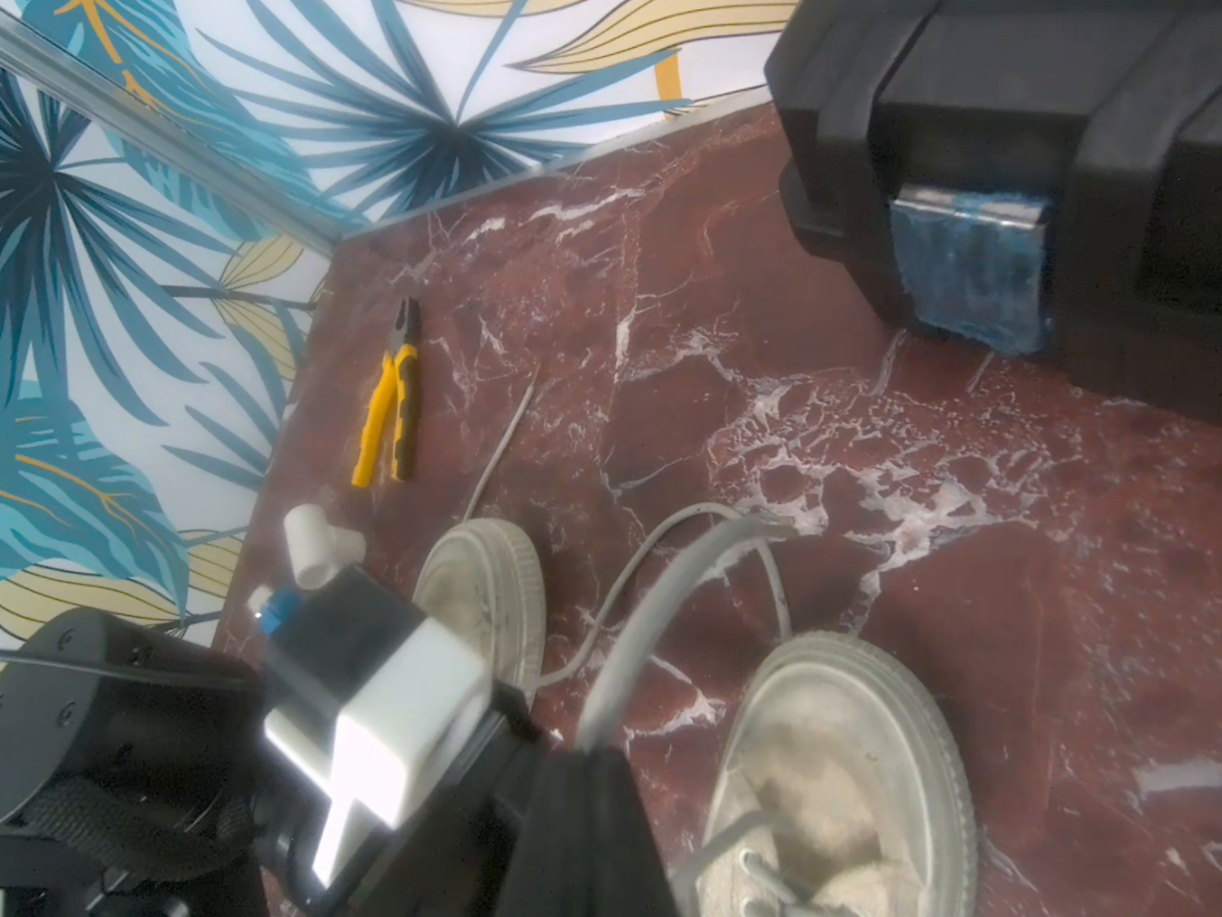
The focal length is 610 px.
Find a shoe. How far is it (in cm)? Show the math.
Location: (844, 866)
Opposite edges: (710, 807), (971, 807)
Size in the image = 971 - 710 = 261 px
Physical size ~ 10.0 cm
Distance from the camera = focal length * physical size / size in the image = 610 * 10.0 / 261 = 23.4 cm
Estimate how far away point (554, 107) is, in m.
0.515
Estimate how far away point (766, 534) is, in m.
0.315
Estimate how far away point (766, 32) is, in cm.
41.4
